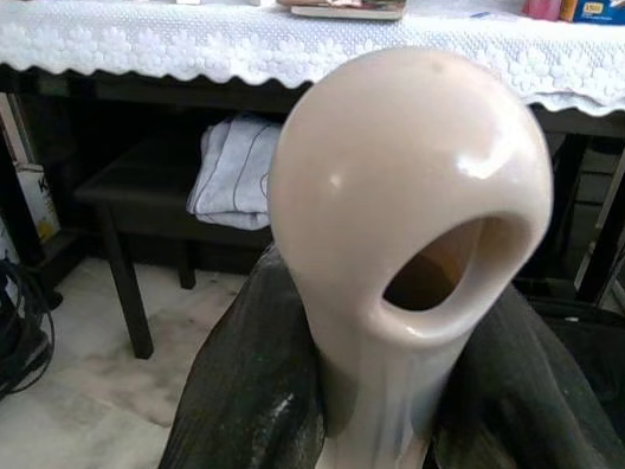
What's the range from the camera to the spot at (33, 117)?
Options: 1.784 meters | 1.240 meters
1.240 meters
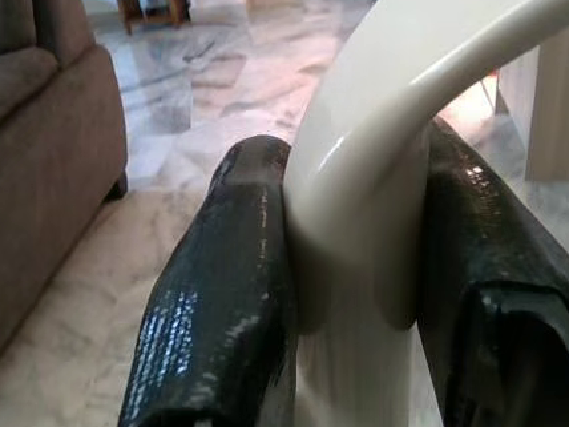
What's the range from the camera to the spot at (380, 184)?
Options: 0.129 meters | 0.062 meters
0.062 meters
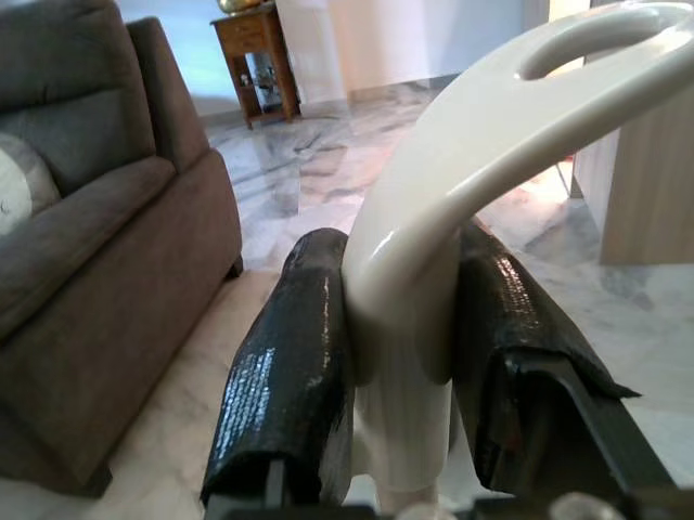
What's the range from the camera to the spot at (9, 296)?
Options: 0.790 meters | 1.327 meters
0.790 meters
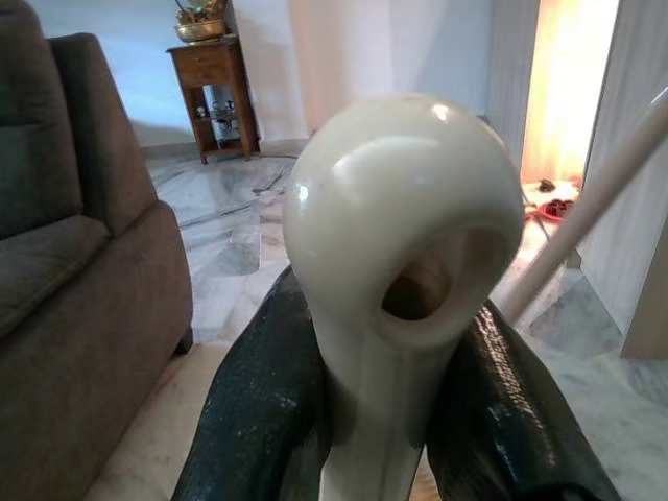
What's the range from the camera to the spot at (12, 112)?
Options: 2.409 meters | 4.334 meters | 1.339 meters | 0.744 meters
0.744 meters
